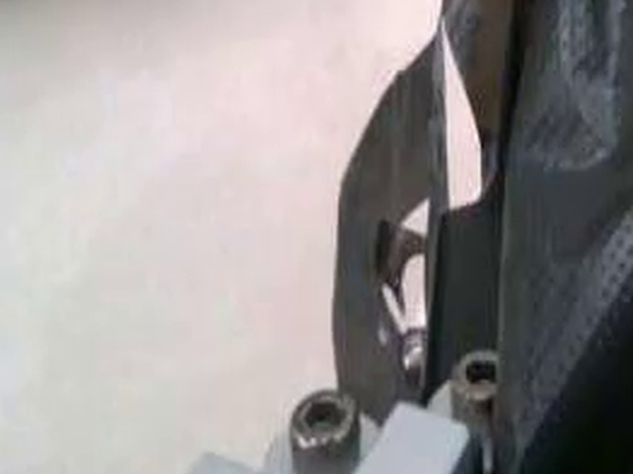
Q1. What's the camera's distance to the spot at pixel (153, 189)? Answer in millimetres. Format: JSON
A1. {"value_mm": 459}

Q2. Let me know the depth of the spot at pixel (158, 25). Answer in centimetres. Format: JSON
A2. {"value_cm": 43.1}

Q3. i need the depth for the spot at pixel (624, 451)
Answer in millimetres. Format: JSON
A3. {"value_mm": 74}

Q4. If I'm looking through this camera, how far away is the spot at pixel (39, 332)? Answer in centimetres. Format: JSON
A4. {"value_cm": 46.0}

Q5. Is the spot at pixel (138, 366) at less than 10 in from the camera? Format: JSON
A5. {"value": false}

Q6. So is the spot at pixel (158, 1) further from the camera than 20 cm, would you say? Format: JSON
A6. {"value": true}

